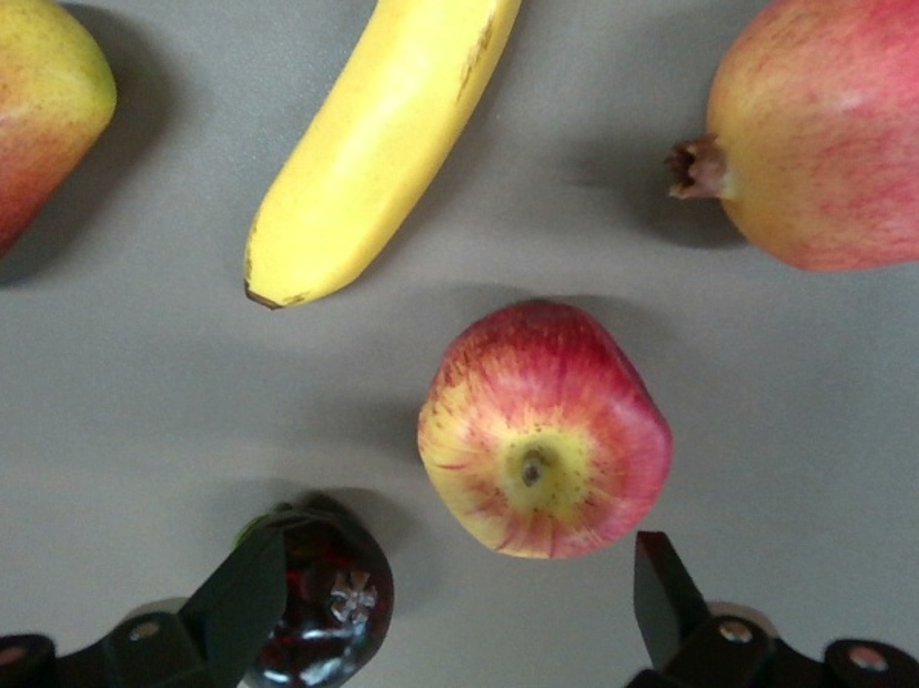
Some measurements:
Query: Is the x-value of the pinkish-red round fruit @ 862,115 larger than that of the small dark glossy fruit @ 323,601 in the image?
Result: Yes.
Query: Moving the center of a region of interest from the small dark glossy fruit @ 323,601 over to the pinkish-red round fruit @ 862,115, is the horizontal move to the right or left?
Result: Right.
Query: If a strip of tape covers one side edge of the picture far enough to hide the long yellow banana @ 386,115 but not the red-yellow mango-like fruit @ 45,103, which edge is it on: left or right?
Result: Right.
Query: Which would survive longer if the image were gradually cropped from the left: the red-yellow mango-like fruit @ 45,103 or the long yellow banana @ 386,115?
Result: The long yellow banana.
